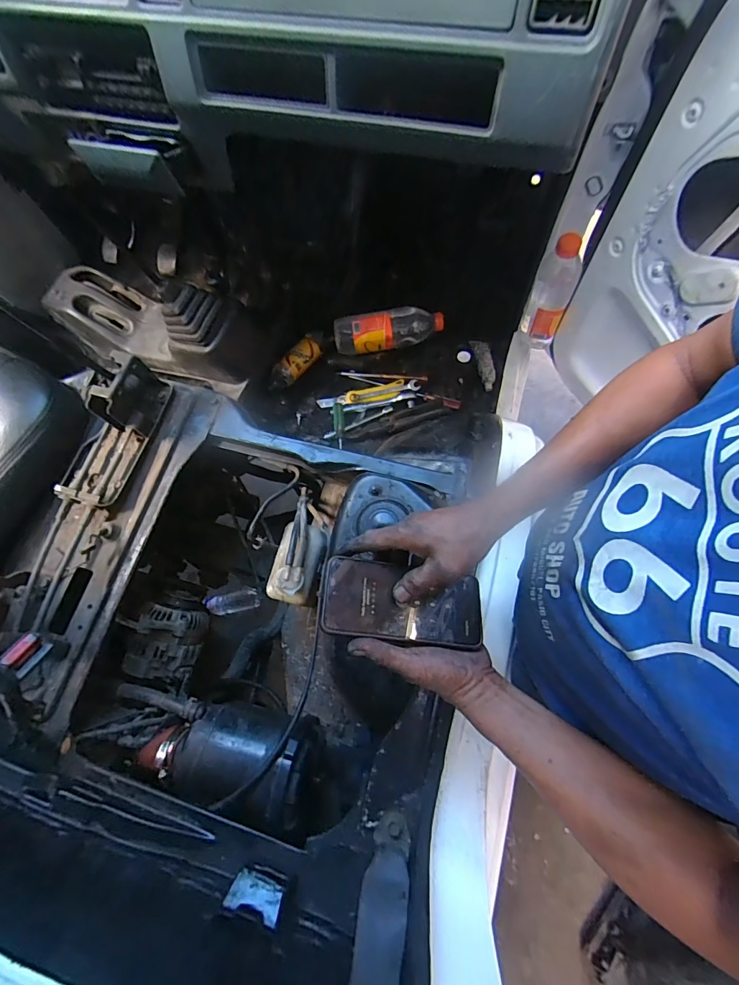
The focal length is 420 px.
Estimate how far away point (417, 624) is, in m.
0.428
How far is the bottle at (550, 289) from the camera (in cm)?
83.8
